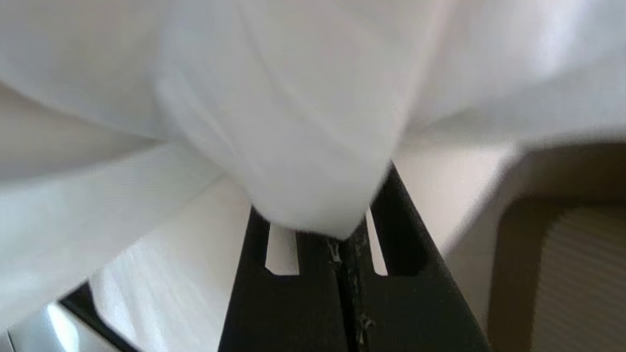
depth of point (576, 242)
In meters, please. 0.640 m.
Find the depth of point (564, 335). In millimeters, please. Its depth is about 648 mm.
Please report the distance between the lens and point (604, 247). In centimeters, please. It's about 60.4 cm away.
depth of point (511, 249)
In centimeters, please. 73.5 cm, roughly.
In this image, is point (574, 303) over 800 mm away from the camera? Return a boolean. false
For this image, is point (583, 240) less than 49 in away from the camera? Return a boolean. true
